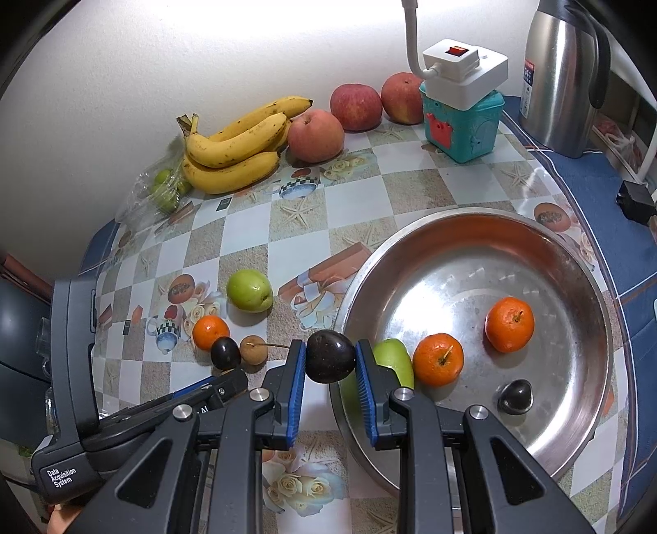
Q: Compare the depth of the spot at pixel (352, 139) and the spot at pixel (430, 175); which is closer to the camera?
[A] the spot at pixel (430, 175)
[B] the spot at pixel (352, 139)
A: A
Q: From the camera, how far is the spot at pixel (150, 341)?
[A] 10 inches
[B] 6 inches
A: A
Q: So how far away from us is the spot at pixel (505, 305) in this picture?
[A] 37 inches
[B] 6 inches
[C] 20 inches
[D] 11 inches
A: B
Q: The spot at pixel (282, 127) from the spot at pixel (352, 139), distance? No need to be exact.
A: 4 inches
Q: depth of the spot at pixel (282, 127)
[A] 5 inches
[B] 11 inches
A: B
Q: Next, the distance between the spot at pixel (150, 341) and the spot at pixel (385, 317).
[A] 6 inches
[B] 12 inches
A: B
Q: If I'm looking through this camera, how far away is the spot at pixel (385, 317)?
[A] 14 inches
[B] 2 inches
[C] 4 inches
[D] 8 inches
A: D
